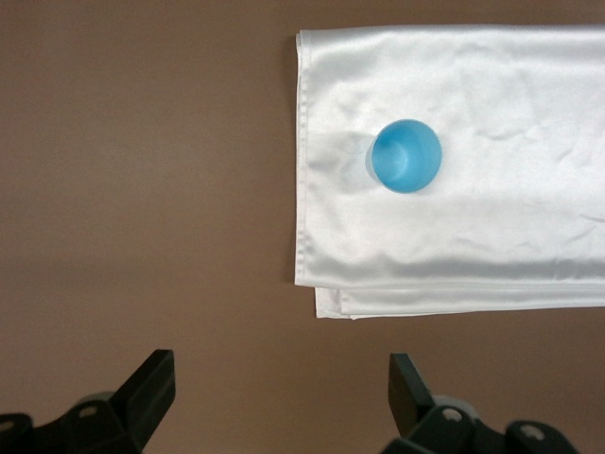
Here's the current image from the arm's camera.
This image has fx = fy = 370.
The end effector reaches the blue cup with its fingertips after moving 14 centimetres right, 14 centimetres up and 31 centimetres forward.
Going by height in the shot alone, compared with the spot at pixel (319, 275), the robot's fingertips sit lower.
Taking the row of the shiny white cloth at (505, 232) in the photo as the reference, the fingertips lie below it.
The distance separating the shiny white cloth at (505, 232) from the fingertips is 42 centimetres.
